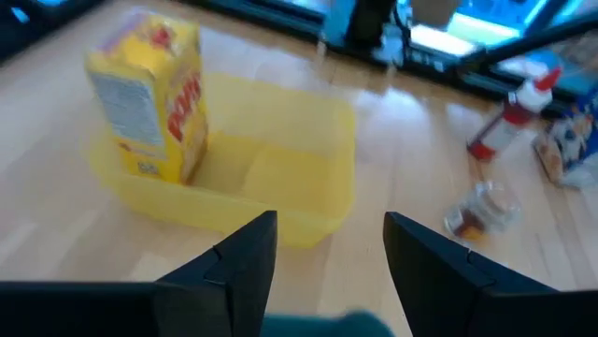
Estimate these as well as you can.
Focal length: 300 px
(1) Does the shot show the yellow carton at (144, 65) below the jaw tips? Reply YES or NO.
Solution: NO
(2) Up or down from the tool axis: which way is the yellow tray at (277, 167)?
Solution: down
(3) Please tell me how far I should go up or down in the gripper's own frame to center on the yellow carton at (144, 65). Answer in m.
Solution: 0.054 up
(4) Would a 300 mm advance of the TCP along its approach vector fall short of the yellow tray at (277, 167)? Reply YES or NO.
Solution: NO
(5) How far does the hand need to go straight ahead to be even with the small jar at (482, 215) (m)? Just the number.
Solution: 0.134
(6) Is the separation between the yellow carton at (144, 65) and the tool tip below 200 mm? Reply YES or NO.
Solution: YES
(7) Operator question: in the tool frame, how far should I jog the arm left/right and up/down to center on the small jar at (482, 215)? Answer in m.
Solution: 0.145 right, 0.068 down
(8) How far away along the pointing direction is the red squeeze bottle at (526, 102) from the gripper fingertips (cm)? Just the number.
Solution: 21.4
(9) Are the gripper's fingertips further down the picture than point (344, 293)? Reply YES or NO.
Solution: NO
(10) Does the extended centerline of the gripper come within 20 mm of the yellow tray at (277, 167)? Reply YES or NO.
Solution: NO
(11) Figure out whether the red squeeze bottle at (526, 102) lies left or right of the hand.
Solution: right
